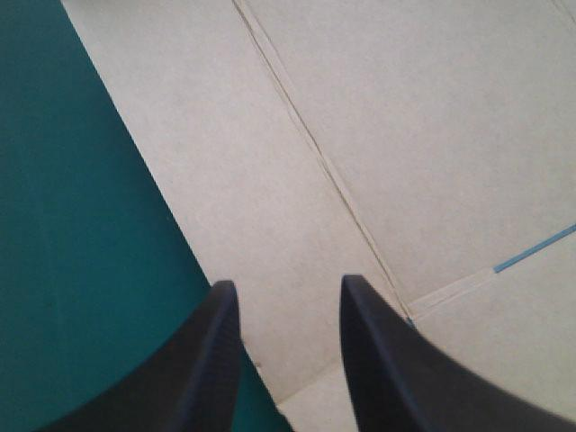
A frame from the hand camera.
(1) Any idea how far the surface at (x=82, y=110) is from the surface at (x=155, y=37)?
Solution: 7.7 cm
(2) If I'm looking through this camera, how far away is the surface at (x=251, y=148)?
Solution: 30.5 cm
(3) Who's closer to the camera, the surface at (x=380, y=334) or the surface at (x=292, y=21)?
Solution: the surface at (x=380, y=334)
